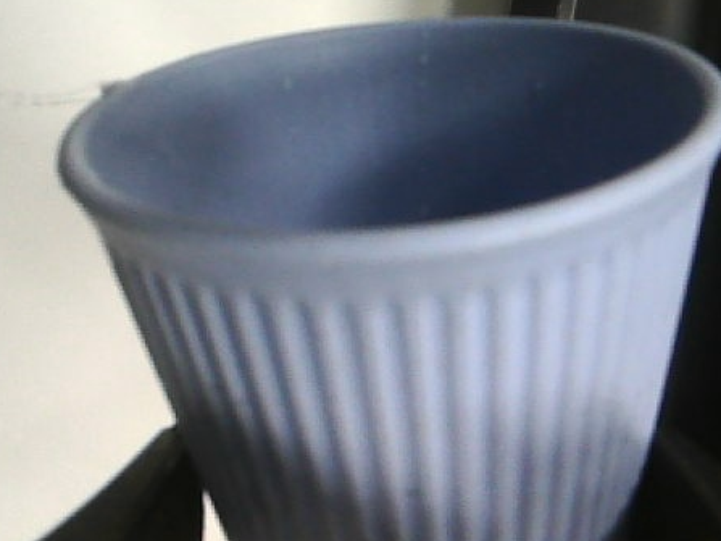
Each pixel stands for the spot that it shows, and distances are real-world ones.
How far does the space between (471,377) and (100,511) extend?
0.048 meters

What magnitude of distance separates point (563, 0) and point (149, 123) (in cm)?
21.7

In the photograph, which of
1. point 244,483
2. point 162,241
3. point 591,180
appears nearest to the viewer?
point 162,241

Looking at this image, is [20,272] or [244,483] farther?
[20,272]

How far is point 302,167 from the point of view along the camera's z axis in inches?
4.88

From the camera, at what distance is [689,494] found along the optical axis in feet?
0.299

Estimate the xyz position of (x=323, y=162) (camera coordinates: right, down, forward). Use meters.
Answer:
(-0.006, -0.017, 0.125)

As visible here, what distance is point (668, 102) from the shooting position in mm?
92

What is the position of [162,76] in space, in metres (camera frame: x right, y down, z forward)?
(-0.025, -0.025, 0.104)

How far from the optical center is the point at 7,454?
35.9cm

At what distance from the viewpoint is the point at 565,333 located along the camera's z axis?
0.219 feet

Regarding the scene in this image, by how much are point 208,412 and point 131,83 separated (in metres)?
0.043

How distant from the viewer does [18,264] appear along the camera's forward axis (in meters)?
0.366

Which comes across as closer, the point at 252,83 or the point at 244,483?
the point at 244,483

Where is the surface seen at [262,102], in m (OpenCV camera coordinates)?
(-0.014, -0.024, 0.116)

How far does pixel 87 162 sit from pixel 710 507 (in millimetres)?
76

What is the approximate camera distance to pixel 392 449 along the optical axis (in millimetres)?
72

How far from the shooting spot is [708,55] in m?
0.316

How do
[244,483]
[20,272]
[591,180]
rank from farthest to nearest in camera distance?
[20,272] → [591,180] → [244,483]

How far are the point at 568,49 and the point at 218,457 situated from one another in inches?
2.81

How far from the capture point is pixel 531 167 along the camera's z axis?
0.392 feet

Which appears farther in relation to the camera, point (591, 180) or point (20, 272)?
point (20, 272)

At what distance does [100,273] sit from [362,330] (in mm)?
322
